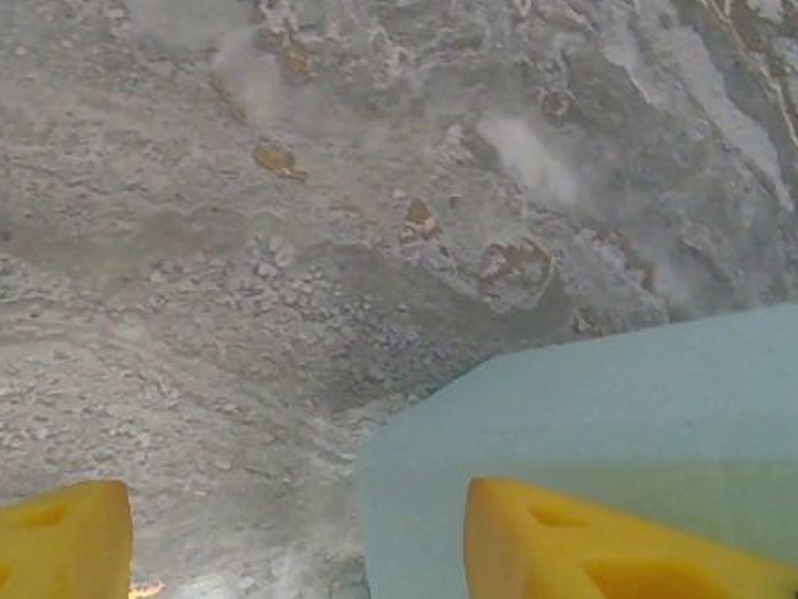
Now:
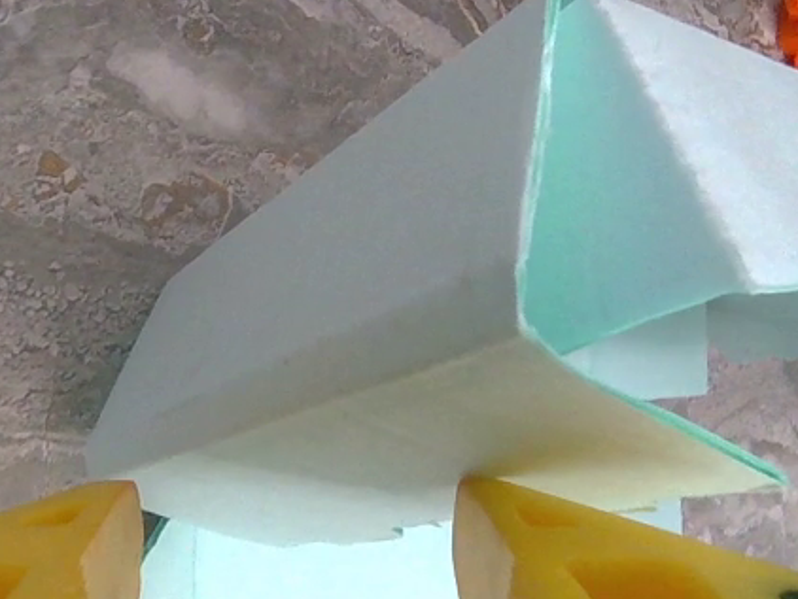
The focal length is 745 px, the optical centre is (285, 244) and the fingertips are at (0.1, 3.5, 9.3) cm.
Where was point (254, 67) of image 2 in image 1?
[593, 145]
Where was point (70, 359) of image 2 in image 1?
[398, 395]
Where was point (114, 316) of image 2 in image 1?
[439, 362]
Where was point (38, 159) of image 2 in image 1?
[408, 205]
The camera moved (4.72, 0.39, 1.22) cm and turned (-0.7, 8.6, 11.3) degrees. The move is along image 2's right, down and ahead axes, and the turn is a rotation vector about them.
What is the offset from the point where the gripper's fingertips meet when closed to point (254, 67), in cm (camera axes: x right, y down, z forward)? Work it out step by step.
In image 1: (593, 145)
Lens distortion: small
Corrected for the turn = (593, 145) rotated by (0.7, -8.6, -11.3) degrees = (445, 95)
Shift in x = 445 - 254 = 191 px
Pixels from centre = 445 - 285 = 160 px
Depth = (focal length · move right - pixels from centre · move ahead) / shift = (745 · 4.72 - 160 · 1.22) / 191 = (3516.4 - 195.2) / 191 = 3321.2 / 191 = 17.4 cm
Right of the camera = (x - centre x) · depth / focal length = (254 - 285) · 17.4 / 745 = -0.7 cm
Down from the camera = (y - centre y) · depth / focal length = (67 - 244) · 17.4 / 745 = -4.1 cm
From the fingertips = (right, down, depth) - fingertips = (-0.7, -4.1, 17.4) - (0.1, 3.5, 9.3) = (-0.8, -7.6, 8.1) cm
Between the fingers? no
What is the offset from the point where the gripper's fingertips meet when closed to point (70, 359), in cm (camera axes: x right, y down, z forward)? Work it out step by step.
In image 1: (398, 395)
Lens distortion: small
Corrected for the turn = (398, 395) rotated by (0.7, -8.6, -11.3) degrees = (312, 370)
Shift in x = 312 - 70 = 242 px
Pixels from centre = 312 - 285 = 27 px
Depth = (focal length · move right - pixels from centre · move ahead) / shift = (745 · 4.72 - 27 · 1.22) / 242 = (3516.4 - 32.94) / 242 = 3483.46 / 242 = 14.4 cm
Right of the camera = (x - centre x) · depth / focal length = (70 - 285) · 14.4 / 745 = -4.2 cm
Down from the camera = (y - centre y) · depth / focal length = (359 - 244) · 14.4 / 745 = 2.2 cm
From the fingertips = (right, down, depth) - fingertips = (-4.2, 2.2, 14.4) - (0.1, 3.5, 9.3) = (-4.3, -1.3, 5.1) cm
Between the fingers? no
